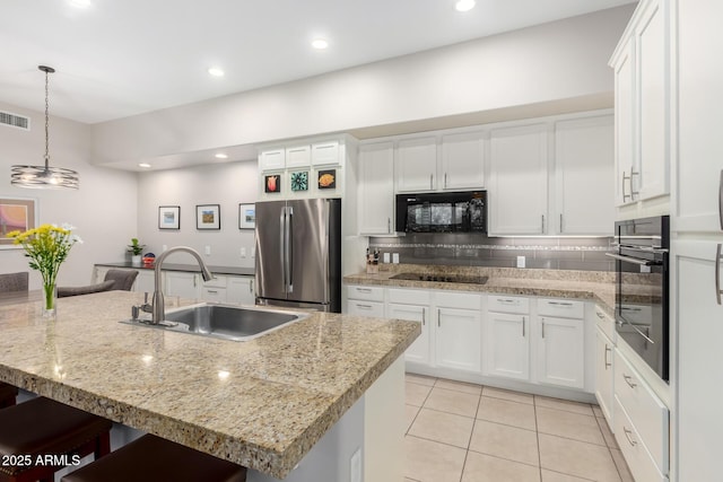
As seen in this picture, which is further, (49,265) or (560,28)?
(560,28)

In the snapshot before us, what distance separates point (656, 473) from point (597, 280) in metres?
1.99

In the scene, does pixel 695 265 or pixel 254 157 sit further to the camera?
pixel 254 157

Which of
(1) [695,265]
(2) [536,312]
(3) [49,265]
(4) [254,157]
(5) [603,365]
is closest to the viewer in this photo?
(1) [695,265]

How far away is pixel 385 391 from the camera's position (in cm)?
142

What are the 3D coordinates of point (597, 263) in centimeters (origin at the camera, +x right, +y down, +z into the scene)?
(213, 20, 316)

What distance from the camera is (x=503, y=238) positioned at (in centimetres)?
352

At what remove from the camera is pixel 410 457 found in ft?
7.02

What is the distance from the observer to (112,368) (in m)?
1.08

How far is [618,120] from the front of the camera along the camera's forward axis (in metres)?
2.12

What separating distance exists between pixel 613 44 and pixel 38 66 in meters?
5.02

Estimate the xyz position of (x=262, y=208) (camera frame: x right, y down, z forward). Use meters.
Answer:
(-1.07, -0.36, 3.80)

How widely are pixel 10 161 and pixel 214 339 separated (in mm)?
4889

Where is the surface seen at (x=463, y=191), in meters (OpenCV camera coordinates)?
(0.98, -0.48, 3.36)

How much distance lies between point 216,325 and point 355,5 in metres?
2.35

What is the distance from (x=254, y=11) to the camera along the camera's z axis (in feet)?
8.43

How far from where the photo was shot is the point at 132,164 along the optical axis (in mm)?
5031

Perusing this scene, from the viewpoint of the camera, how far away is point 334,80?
3490 millimetres

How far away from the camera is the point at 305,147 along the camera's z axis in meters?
3.75

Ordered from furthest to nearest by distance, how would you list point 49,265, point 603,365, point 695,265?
point 603,365 → point 49,265 → point 695,265

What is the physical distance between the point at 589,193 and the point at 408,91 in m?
1.79

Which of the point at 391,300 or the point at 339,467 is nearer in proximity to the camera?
the point at 339,467

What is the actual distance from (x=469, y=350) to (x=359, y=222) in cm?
169
